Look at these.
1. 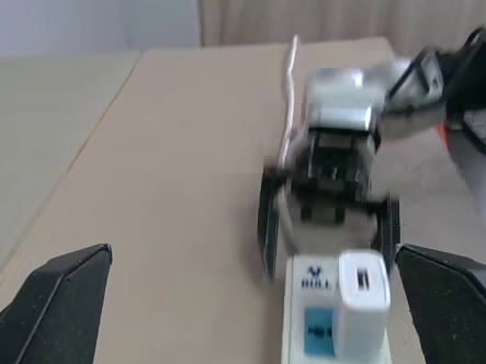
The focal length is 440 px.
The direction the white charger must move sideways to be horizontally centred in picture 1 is left.
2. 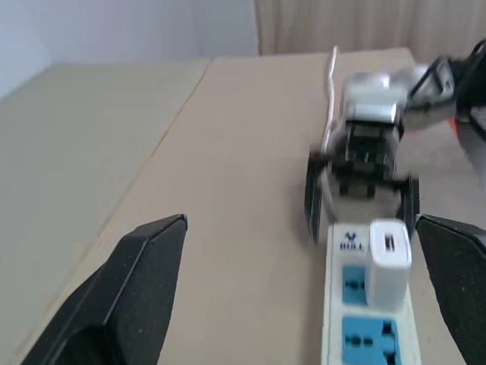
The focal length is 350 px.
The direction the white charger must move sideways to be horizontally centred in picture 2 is left.
